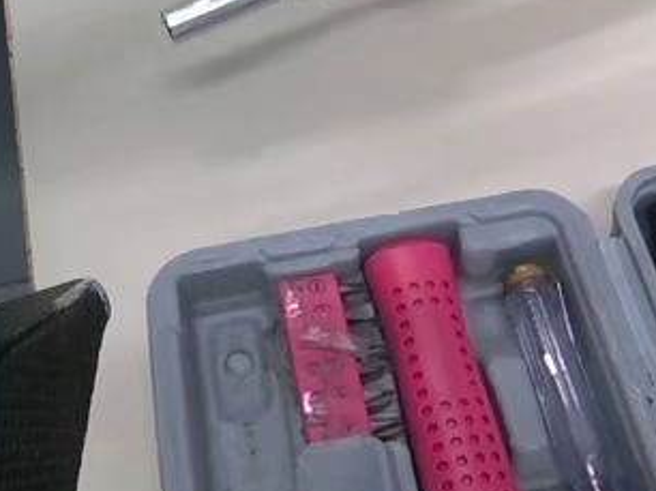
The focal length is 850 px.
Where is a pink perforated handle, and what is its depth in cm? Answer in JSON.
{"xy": [466, 474], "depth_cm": 19.7}
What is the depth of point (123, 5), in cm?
30.0
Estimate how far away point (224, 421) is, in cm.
22.0
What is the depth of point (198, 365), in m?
0.227
